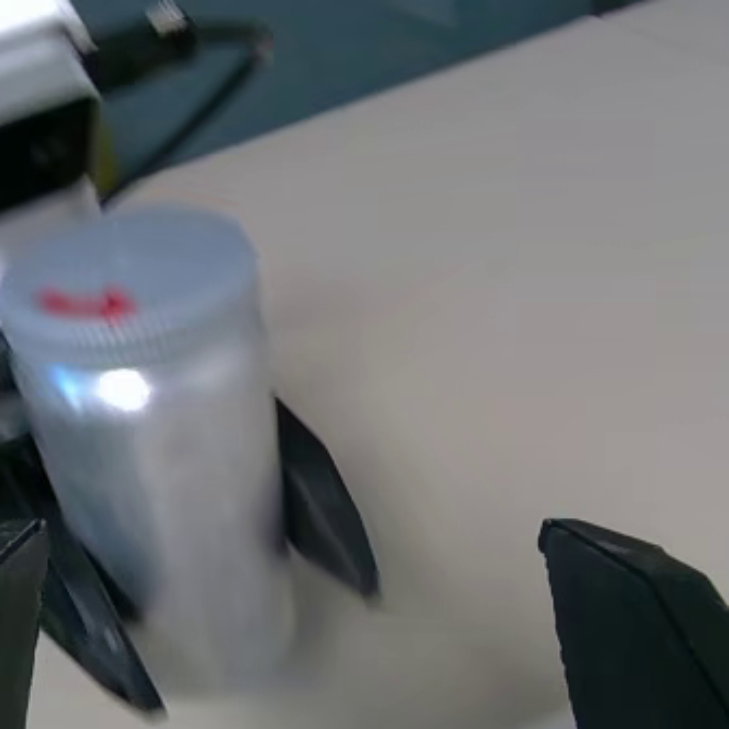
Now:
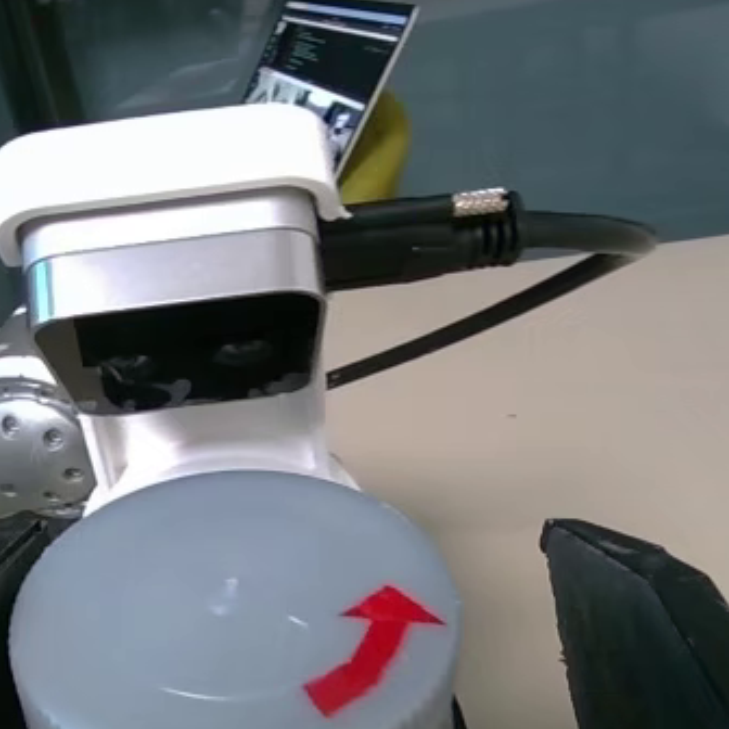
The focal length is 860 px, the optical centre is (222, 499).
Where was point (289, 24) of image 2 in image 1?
out of view
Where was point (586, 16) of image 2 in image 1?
out of view
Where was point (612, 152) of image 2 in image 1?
[285, 50]
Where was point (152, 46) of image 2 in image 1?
out of view
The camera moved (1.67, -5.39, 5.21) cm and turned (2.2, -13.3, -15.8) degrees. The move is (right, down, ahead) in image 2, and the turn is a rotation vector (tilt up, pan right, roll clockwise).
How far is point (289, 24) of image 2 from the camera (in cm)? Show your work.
In image 1: out of view, so can't triangulate
Estimated depth ≈ 84.3 cm
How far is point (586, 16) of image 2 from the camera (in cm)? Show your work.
In image 1: out of view, so can't triangulate
Estimated depth ≈ 96.8 cm
